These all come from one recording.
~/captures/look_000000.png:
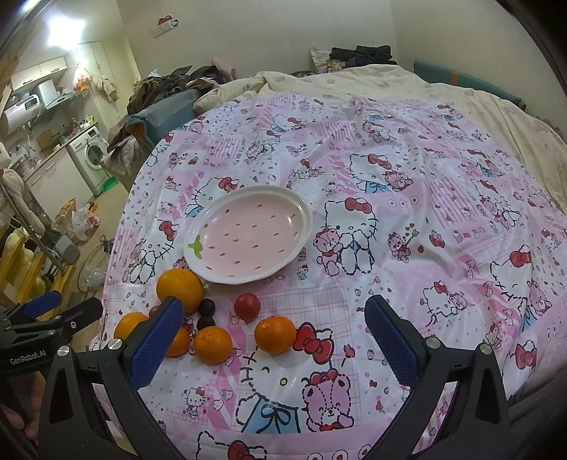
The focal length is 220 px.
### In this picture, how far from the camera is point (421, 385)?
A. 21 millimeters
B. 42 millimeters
B. 42 millimeters

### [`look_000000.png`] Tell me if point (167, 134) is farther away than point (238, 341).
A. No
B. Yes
B. Yes

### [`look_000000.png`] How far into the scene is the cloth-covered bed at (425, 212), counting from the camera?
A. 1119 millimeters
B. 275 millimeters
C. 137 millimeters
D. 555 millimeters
B. 275 millimeters

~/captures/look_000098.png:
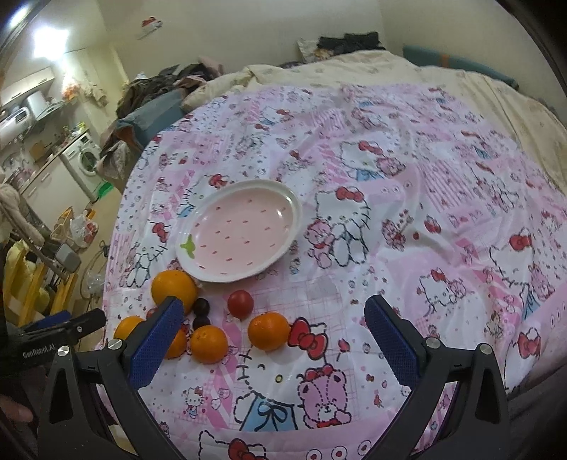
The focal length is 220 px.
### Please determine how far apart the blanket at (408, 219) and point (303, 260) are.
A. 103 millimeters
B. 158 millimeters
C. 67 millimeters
B. 158 millimeters

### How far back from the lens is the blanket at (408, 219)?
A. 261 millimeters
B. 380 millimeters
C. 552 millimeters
A. 261 millimeters

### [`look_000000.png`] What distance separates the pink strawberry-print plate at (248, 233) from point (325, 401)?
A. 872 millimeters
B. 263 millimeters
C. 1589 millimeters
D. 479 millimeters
B. 263 millimeters

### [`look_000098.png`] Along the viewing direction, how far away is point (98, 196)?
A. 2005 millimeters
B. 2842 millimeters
A. 2005 millimeters

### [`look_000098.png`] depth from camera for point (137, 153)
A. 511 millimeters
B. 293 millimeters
A. 511 millimeters

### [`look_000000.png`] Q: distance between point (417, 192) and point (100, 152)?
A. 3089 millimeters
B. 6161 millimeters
A. 3089 millimeters

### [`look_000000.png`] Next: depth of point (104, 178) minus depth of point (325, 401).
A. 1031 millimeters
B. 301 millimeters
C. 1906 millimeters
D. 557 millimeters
C. 1906 millimeters

